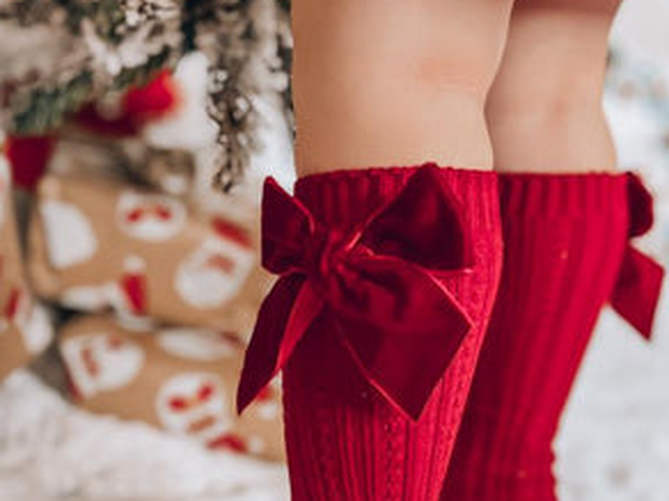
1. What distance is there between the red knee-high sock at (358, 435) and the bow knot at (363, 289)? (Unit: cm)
6.7 centimeters
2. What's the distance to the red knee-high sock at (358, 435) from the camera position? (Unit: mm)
716 millimeters
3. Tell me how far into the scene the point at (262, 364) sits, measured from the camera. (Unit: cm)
73.8 centimeters
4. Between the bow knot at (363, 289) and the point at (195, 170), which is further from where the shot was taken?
the point at (195, 170)
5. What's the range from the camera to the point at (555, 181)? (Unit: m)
0.817 meters
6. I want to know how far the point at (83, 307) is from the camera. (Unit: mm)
1084 millimeters
